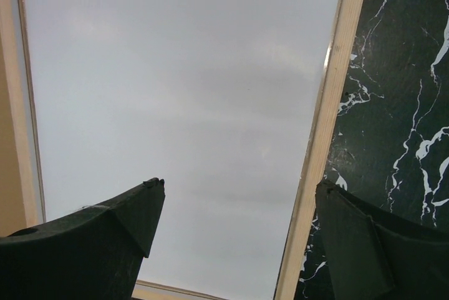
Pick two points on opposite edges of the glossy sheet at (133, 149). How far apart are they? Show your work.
Real span ≈ 30.8 cm
Opposite edges: (40, 149), (305, 149)
Apparent span = 305 − 40 = 265 px
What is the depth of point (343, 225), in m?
0.105
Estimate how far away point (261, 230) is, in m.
0.318
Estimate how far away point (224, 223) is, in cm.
32.1
